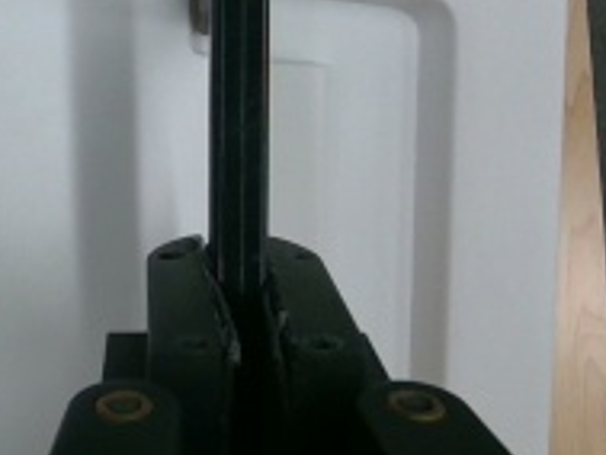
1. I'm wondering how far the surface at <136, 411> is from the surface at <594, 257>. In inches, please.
15.5
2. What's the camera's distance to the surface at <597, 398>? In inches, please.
16.6
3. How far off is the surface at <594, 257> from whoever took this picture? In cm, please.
42.2
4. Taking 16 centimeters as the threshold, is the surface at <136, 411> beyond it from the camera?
no
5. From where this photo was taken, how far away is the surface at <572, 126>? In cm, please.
41.2
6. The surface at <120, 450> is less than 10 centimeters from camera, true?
yes
